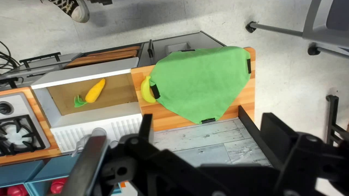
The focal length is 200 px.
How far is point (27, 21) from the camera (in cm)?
108.1
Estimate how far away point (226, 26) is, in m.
1.198
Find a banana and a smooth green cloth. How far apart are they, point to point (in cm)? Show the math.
Banana: at (145, 90), depth ≈ 64.4 cm
Smooth green cloth: at (201, 82), depth ≈ 67.1 cm
Difference across the image ≈ 18.6 cm
Depth difference = 67.1 - 64.4 = 2.7 cm
Distance = sqrt(difference across the image^2 + depth difference^2) = sqrt(18.6^2 + 2.7^2) = 18.8 cm
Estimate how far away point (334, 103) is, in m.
1.535
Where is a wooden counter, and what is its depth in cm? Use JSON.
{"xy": [169, 118], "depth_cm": 71.7}
